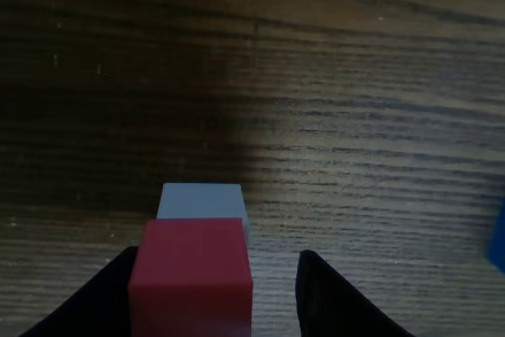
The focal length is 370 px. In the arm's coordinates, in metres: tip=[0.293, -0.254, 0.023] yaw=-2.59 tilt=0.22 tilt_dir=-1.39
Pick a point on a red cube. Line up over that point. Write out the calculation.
Red cube: at (189, 278)
Where the gripper would land: (211, 211)
Error right in the image: about -0.007 m
Error up in the image: about 0.014 m (measured in the arm's xy plane; from this camera angle, the point appears below the landing spot)
Image right, in the arm's axes = (cos(yaw), sin(yaw)) = (cos(-2.59), sin(-2.59)) = (-0.852, -0.524)
Image up, in the arm's axes = (-sin(yaw), cos(yaw)) = (0.524, -0.852)
Move = error right * image right + error up * image up = -0.007 * (-0.852, -0.524) + 0.014 * (0.524, -0.852) = (0.013, -0.008) m
New position = tip + move = (0.293, -0.254) + (0.013, -0.008) = (0.306, -0.262) m
Distance to move = sqrt(0.013^2 + (-0.008)^2) = 0.015 m
Lined up before the move (within 0.02 m)? 0.015 < 0.02, so yes
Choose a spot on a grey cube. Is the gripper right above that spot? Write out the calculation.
Grey cube: at (200, 203)
Where the gripper would land: (211, 211)
Error right in the image: about -0.004 m
Error up in the image: about 0.011 m
Image right, in the arm's axes = (cos(yaw), sin(yaw)) = (cos(-2.59), sin(-2.59)) = (-0.852, -0.524)
Image up, in the arm's axes = (-sin(yaw), cos(yaw)) = (0.524, -0.852)
Move = error right * image right + error up * image up = -0.004 * (-0.852, -0.524) + 0.011 * (0.524, -0.852) = (0.009, -0.007) m
New position = tip + move = (0.293, -0.254) + (0.009, -0.007) = (0.302, -0.261) m
Distance to move = sqrt(0.009^2 + (-0.007)^2) = 0.011 m
Lined up (within 0.02 m)? 0.011 < 0.02, so yes
